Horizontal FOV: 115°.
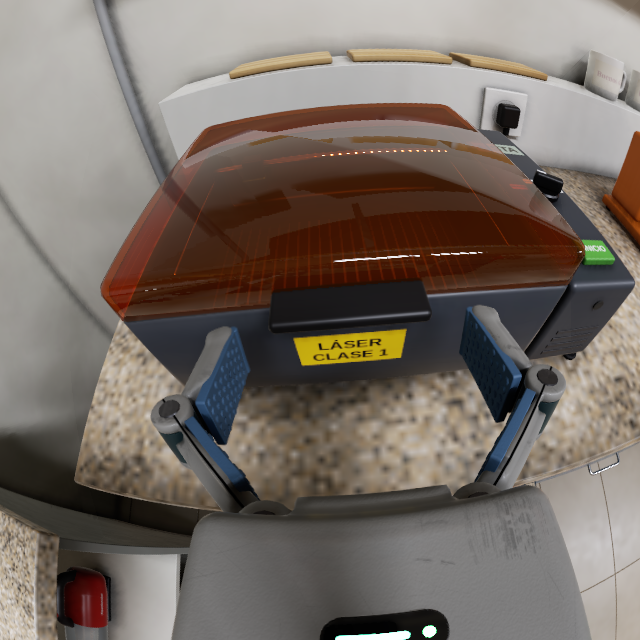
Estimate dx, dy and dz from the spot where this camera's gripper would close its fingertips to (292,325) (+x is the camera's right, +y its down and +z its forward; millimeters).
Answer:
(-27, -6, 16)

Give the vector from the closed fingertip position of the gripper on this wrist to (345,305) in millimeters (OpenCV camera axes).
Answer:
(-2, -15, 18)

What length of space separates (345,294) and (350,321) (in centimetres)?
1.6

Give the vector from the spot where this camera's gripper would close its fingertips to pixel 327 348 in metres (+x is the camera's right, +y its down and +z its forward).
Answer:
(-0.010, 0.010, 0.072)

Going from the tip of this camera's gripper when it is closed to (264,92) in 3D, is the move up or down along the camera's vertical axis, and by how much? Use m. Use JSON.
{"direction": "up", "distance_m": 0.350}

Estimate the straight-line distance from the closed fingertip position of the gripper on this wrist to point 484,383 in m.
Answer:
0.057

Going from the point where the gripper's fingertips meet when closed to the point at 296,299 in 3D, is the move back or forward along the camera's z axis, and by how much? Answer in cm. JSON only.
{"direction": "forward", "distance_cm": 2.4}

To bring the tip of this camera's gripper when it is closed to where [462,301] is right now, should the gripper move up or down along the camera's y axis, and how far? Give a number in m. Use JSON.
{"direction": "up", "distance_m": 0.019}

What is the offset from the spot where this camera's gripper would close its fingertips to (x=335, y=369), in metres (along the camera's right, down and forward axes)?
(-0.003, 0.028, 0.096)

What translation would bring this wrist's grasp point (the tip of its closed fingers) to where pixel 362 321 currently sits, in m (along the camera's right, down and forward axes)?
(0.005, -0.007, 0.013)

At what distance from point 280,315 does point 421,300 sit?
69 mm

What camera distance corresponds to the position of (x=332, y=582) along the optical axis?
3.9 centimetres

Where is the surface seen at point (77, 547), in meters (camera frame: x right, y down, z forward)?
(-0.311, 0.292, 0.251)

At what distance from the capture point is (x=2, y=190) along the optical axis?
0.550 m

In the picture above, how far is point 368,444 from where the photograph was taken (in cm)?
22.6

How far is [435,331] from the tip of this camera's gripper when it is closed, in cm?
8.5

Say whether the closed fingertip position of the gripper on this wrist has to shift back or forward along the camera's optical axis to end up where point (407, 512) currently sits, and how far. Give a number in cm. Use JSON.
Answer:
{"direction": "back", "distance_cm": 8.7}

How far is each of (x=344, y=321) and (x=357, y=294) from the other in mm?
17

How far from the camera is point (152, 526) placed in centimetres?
92.7

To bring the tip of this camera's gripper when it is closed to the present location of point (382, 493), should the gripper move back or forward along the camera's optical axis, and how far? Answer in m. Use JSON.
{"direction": "back", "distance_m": 0.079}
